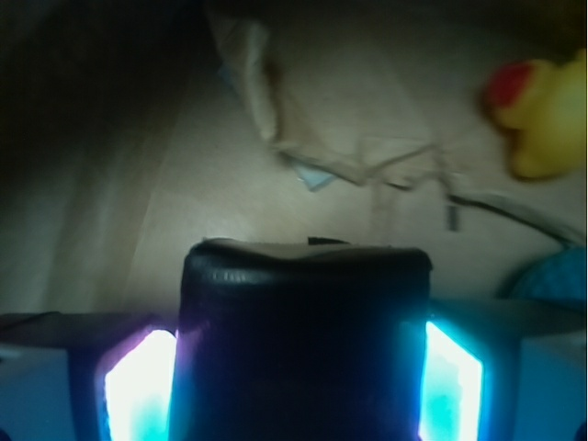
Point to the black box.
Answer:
[303, 312]

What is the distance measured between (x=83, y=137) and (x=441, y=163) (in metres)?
0.102

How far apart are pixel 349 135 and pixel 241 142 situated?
0.031m

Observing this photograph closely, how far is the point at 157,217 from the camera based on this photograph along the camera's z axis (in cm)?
8.9

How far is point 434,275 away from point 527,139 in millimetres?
41

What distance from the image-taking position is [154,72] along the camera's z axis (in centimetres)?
8.8

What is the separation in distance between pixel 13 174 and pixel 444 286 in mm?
120

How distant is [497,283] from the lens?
8.0cm

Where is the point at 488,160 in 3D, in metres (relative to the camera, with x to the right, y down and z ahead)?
(0.058, -0.018, 0.081)

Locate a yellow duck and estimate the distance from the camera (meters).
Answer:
(542, 115), 0.062 meters

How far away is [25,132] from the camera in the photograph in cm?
7.4

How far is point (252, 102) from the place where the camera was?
70 mm

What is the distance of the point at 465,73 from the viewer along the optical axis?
8.3cm

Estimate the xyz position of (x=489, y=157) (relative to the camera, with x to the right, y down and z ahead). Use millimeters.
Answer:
(59, -19, 81)

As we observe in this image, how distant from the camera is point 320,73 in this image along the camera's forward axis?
86 millimetres

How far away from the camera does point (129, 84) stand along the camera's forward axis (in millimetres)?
87
